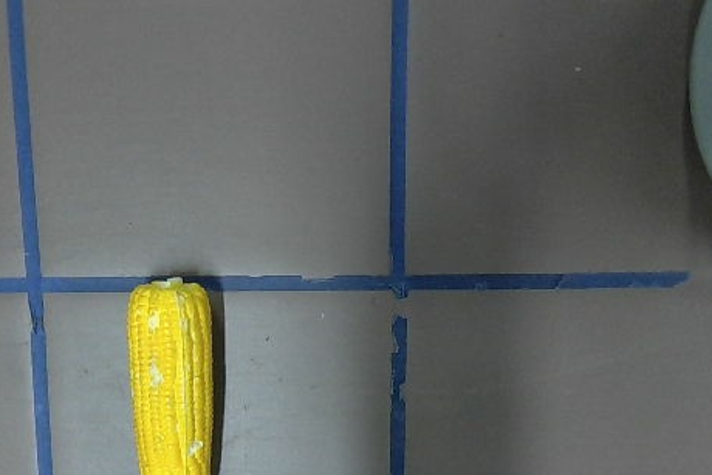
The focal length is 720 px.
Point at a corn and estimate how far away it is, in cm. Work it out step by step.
Position in the image: (169, 322)
Endpoints: (135, 421), (213, 419)
Size in the image = sqrt((213 - 135)^2 + (421 - 419)^2) = 78 px
Real size ≈ 4.8 cm
Distance from the camera = focal length * real size / size in the image = 720 * 4.8 / 78 = 44.3 cm
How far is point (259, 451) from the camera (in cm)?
48.6
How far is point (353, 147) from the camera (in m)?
0.452
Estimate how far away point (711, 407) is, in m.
0.470
